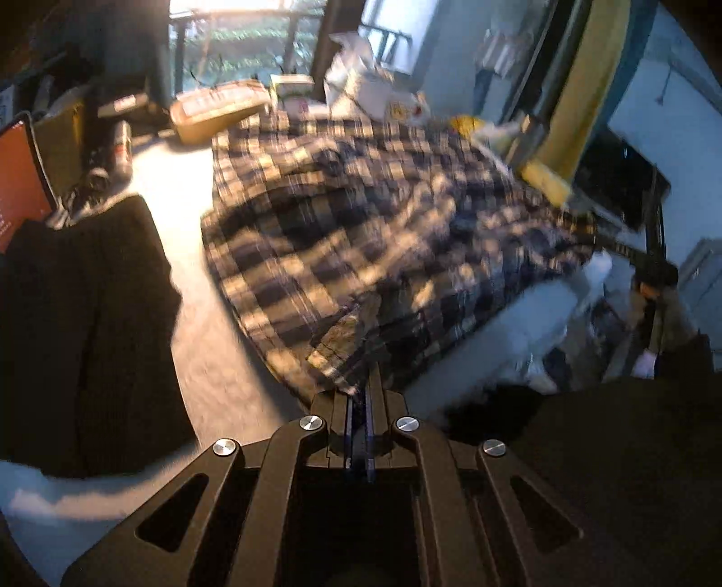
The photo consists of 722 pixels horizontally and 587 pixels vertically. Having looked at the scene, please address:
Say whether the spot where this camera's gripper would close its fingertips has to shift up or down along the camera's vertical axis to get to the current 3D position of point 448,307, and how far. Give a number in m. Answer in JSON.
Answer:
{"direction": "up", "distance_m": 0.029}

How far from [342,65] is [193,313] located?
0.553 meters

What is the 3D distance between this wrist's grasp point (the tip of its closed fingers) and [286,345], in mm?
51

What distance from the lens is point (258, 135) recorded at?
0.336 m

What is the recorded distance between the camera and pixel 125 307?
146mm

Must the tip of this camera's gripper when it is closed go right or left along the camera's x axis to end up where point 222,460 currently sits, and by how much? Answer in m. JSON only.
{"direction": "left", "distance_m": 0.036}

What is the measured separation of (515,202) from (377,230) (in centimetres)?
25.5

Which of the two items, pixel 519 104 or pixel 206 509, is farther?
pixel 519 104

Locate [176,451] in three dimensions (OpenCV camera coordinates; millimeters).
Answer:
(-104, 87, 116)

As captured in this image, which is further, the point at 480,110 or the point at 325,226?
the point at 480,110

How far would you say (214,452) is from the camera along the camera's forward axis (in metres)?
0.061

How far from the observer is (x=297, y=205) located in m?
0.226

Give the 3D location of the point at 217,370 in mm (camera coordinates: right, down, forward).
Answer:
(-90, 45, 157)

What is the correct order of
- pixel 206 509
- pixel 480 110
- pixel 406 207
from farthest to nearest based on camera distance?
1. pixel 480 110
2. pixel 406 207
3. pixel 206 509

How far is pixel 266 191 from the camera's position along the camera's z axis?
22.0 cm

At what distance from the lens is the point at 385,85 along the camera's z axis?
16.59 inches

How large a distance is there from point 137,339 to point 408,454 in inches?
7.03

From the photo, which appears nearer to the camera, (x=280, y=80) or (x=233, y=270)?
(x=233, y=270)

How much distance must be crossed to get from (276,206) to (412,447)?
0.689 feet

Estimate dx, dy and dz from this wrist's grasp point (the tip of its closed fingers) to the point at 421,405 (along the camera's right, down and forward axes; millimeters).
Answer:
(42, 37, 43)

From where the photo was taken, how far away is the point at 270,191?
22.1 cm

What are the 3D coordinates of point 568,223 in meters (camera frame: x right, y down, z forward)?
(0.316, -0.114, 0.320)

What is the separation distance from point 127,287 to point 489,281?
28.6 cm

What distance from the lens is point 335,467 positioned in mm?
67

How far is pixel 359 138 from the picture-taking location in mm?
382

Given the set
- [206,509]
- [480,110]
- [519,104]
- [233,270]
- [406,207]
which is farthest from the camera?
[480,110]

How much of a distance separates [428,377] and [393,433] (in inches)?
4.55
